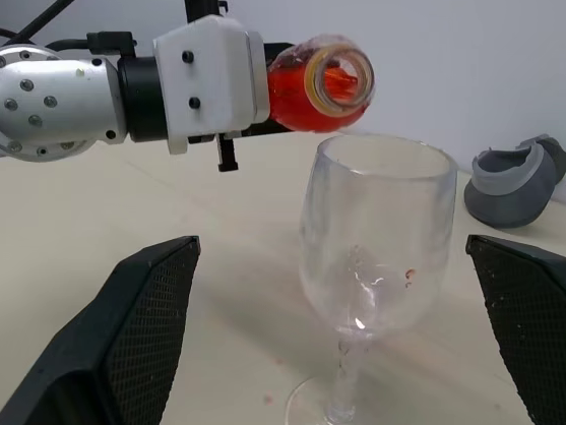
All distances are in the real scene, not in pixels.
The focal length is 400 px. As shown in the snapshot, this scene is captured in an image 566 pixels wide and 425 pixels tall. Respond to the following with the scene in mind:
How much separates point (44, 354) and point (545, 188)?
1.604ft

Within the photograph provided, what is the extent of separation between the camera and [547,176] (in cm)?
42.5

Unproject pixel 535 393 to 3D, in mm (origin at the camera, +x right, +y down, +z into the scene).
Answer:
(48, 34, 74)

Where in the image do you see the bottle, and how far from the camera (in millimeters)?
[319,84], 184 millimeters

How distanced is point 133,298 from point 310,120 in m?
0.15

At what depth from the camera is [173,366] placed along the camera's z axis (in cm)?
8.4

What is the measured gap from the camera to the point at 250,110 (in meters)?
0.18

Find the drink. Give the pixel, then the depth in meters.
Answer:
(305, 103), 0.191 meters

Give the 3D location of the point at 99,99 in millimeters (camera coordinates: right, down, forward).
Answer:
(-88, -54, 193)

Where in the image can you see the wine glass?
(376, 227)

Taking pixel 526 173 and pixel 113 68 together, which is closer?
pixel 113 68

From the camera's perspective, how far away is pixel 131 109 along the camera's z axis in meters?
0.20

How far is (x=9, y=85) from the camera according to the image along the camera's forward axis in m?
0.18

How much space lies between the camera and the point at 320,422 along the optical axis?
0.850ft

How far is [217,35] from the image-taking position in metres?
0.16

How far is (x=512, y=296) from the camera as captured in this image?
8.2 cm

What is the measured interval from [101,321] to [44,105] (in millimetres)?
165

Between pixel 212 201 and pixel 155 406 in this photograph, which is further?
pixel 212 201

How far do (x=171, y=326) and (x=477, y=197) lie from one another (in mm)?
463
